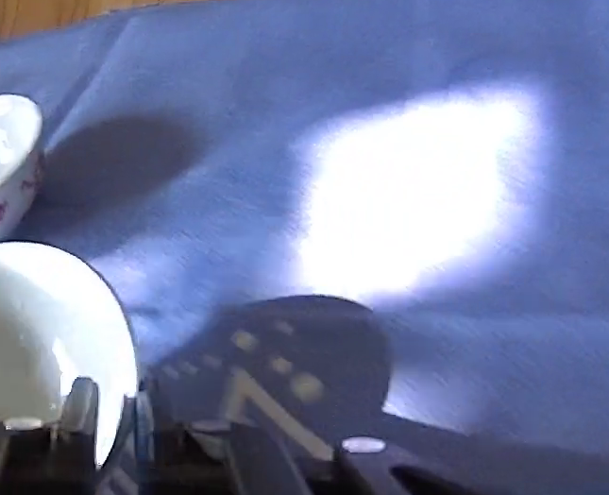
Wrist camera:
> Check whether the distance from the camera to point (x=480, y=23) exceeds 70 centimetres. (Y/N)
N
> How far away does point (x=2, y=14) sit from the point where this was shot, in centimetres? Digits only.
45.0
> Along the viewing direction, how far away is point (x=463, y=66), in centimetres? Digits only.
27.6
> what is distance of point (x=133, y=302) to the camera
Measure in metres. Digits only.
0.230
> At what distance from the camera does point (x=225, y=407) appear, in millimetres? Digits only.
193
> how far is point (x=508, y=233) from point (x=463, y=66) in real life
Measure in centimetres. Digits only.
9.3
